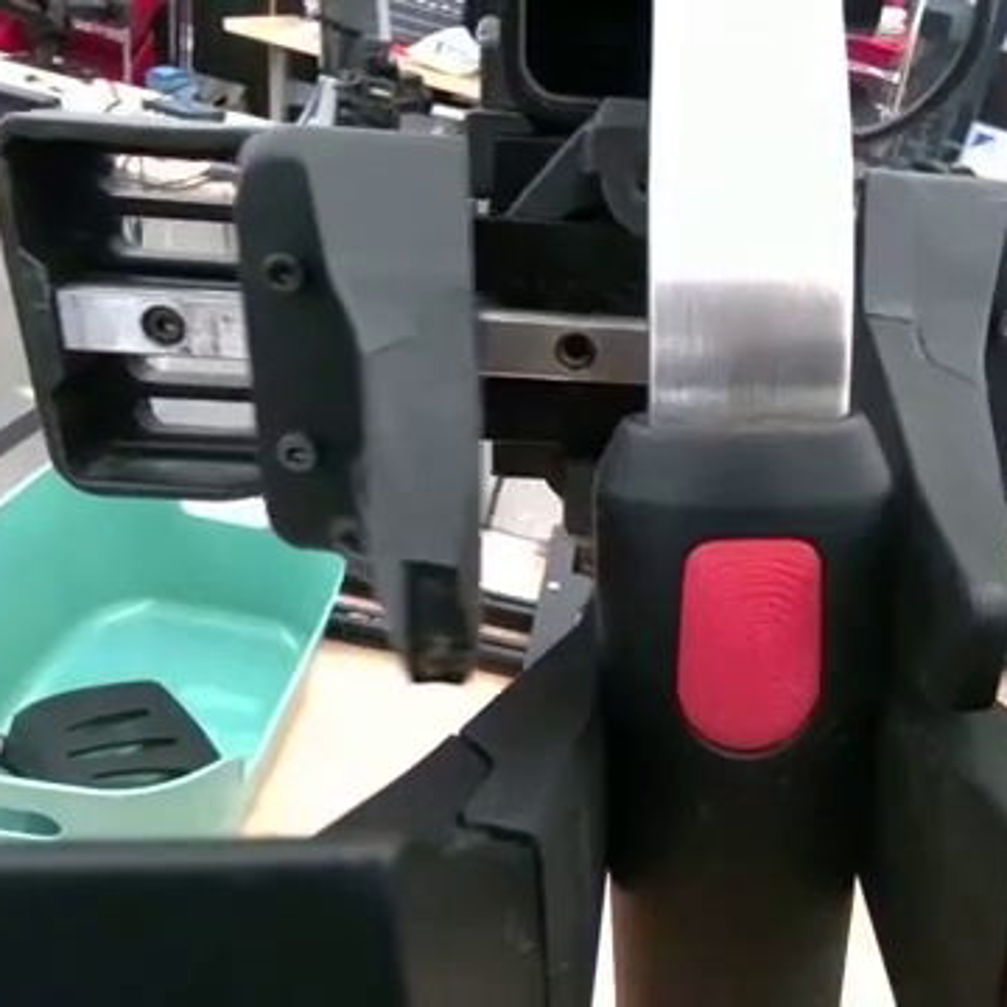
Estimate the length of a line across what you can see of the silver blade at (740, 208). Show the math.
True size ≈ 1.7 cm
Endpoints: (650, 208), (854, 208)
Apparent size = 854 − 650 = 204 px
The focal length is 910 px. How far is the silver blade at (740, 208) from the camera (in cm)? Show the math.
Depth = focal length × true size / apparent size = 910 × 1.7 / 204 = 7.6 cm
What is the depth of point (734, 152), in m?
0.08
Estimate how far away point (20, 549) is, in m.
0.52
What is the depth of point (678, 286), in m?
0.08
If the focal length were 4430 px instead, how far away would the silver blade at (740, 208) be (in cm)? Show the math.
Depth = focal length × true size / apparent size = 4430 × 1.7 / 204 = 36.9 cm
